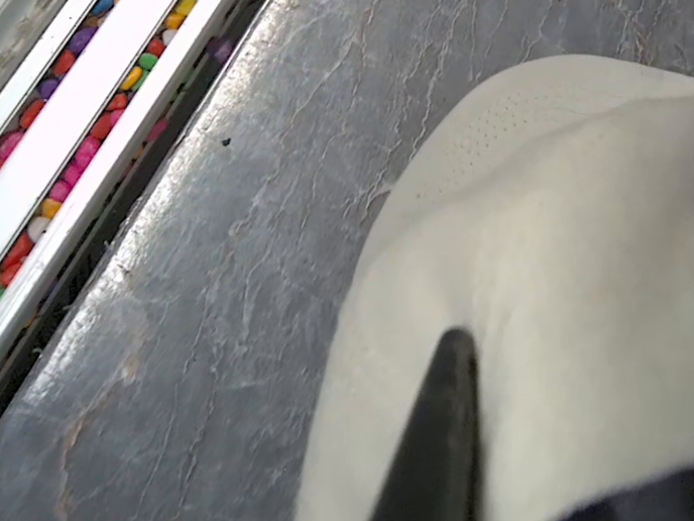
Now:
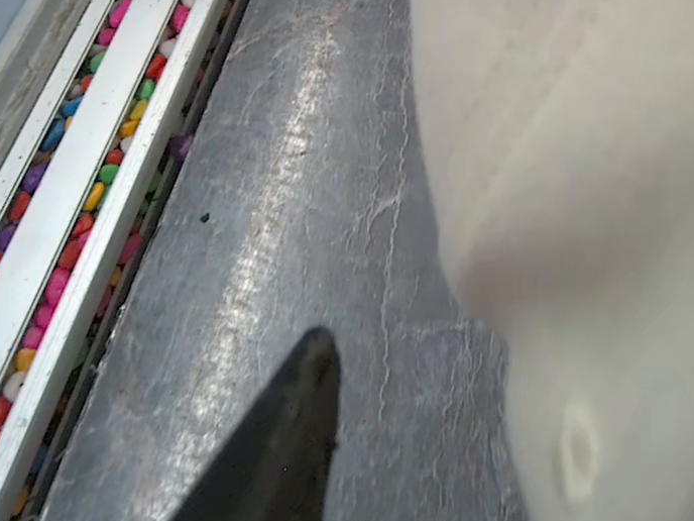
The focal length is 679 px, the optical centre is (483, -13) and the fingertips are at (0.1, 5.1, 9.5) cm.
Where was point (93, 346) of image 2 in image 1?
[109, 216]
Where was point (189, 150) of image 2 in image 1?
[224, 65]
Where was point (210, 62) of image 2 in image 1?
out of view
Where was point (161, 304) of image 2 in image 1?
[173, 208]
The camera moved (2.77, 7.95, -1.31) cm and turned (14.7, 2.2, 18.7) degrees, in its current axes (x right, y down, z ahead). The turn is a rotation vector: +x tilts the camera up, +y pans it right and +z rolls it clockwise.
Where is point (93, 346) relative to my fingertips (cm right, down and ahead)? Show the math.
Match in image 1: (109, 216)
Lens distortion: small
Without the rotation = (109, 216) rotated by (-14.7, -2.2, -18.7) degrees = (153, 581)
Parallax in y = 581 − 346 = 235 px
Pixels from centre = 581 − (-13) = 594 px
Depth = (focal length × move down − pixels from centre × move ahead) ÷ parallax = (679 × 7.95 − 594 × (-1.31)) ÷ 235 = (5398.05 − (-778.14)) ÷ 235 = 6176.19 ÷ 235 = 26.3 cm
Right of the camera ≈ -15.2 cm
Down from the camera ≈ 13.0 cm
Offset = (right, down, depth) − fingertips = (-15.2, 13.0, 26.3) − (0.1, 5.1, 9.5) = (-15.3, 7.9, 16.8) cm
If I closed now, would that point be between the fingertips? no
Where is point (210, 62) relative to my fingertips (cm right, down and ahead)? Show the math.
Match in image 1: out of view, so can't triangulate
Depth ≈ 31.0 cm
Right of the camera ≈ -12.5 cm
Down from the camera ≈ 3.2 cm
Offset = (right, down, depth) − fingertips = (-12.5, 3.2, 31.0) − (0.1, 5.1, 9.5) = (-12.6, -1.9, 21.5) cm
If I closed now, would that point be between the fingertips? no
